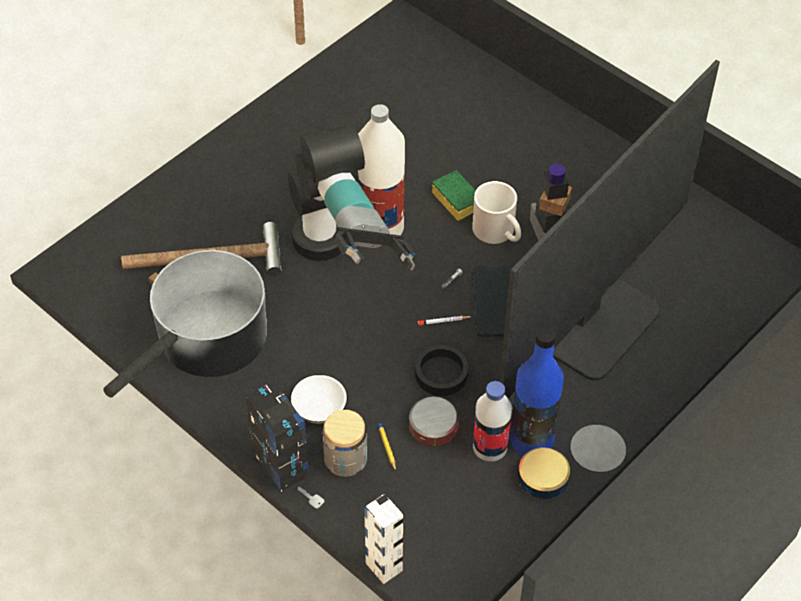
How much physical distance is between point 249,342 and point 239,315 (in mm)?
121

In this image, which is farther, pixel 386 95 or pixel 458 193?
pixel 386 95

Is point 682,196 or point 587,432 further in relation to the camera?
point 682,196

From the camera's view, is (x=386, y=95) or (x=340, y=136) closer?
(x=340, y=136)

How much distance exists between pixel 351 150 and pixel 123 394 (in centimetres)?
143.3

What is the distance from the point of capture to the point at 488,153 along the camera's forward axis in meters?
3.06

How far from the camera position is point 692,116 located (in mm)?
2634

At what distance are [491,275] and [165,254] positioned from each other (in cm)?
60.7

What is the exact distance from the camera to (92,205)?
4.15 m

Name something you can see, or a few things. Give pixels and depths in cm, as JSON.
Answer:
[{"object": "hammer", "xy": [239, 250], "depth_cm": 287.4}]

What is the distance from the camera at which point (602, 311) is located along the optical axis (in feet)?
9.21

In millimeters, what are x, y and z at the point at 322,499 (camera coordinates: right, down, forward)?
(-130, 332, 2572)

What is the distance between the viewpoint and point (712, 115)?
4.37 m

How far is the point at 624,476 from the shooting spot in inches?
83.01

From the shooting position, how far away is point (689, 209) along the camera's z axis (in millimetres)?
2972

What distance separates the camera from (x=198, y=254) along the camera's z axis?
275.6 cm

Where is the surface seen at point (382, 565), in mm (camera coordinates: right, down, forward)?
(-28, 419, 2435)

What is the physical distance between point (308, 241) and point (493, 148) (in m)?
0.45
